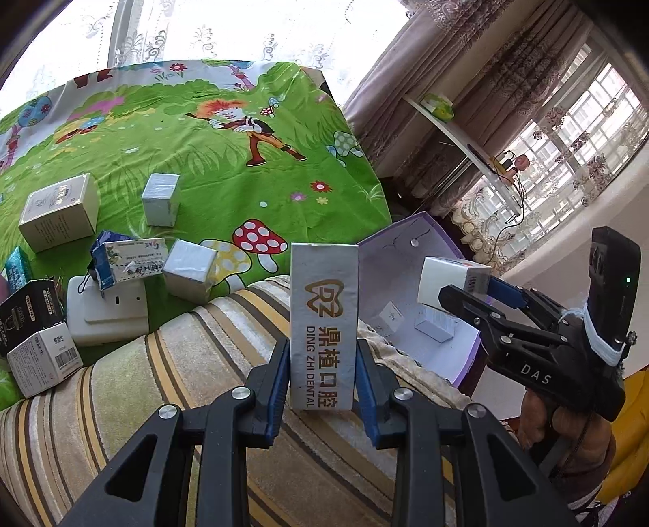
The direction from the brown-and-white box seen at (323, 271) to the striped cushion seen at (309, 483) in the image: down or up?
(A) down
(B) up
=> (A)
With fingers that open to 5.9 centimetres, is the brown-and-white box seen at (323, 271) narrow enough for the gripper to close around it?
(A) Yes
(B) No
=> (A)
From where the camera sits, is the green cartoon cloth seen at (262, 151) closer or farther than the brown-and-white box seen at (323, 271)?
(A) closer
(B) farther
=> (B)
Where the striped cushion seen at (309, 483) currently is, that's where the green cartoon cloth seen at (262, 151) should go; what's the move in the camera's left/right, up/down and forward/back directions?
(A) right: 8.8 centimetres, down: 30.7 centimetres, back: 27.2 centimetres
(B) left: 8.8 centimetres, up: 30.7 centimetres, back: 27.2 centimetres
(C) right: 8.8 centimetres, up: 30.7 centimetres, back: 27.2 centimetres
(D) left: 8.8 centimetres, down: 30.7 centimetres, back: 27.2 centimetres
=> (A)
